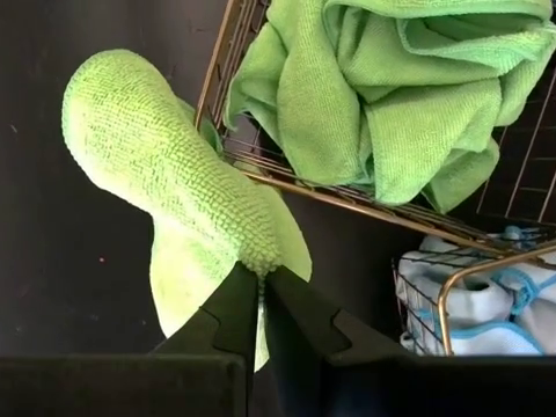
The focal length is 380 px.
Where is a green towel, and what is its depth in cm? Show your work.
Position in the image: (378, 85)
Edges: (227, 105), (522, 105)
Size in pixels = 522 - 227 = 295 px
Physical size ~ 21.8 cm
Distance = focal length * physical size / size in pixels = 380 * 21.8 / 295 = 28.1 cm
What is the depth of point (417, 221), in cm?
33.0
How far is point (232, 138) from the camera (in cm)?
35.1
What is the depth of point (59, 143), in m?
0.344
